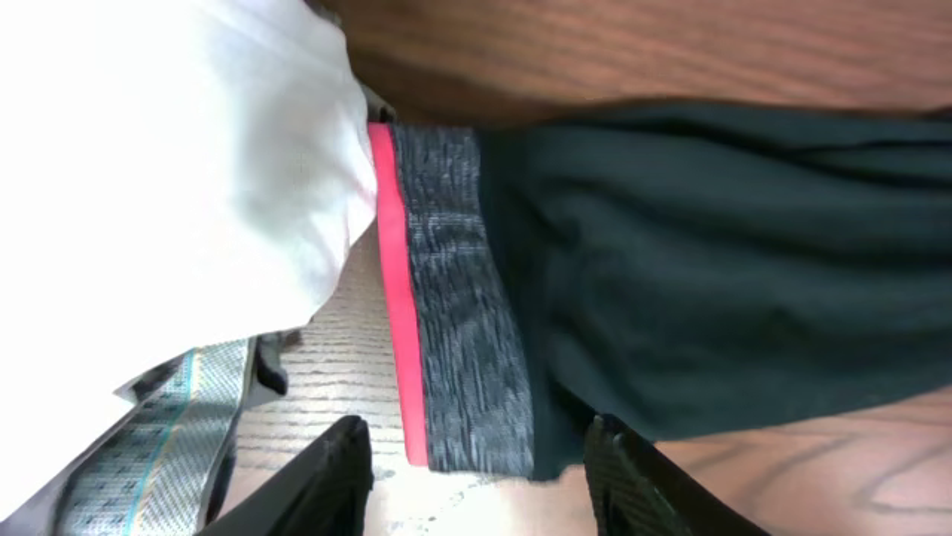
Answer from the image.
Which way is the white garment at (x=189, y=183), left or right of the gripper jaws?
Left

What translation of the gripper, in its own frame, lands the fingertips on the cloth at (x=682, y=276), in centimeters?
11.8 cm right, 5.4 cm down and 17.8 cm forward

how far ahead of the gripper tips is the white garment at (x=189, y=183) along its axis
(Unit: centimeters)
5.2 cm

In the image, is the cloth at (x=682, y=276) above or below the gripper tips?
Above

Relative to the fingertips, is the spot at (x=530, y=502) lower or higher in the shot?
Lower

